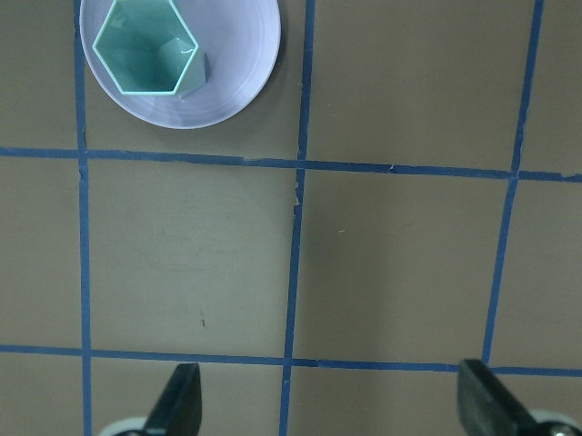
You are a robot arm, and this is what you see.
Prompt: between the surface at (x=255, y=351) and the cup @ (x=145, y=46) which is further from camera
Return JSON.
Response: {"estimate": "surface at (x=255, y=351)"}

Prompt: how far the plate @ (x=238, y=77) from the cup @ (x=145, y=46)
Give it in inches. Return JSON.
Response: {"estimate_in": 3.8}

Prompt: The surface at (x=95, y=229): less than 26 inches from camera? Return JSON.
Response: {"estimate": true}

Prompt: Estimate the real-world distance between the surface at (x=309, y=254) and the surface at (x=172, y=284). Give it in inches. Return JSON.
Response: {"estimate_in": 6.5}

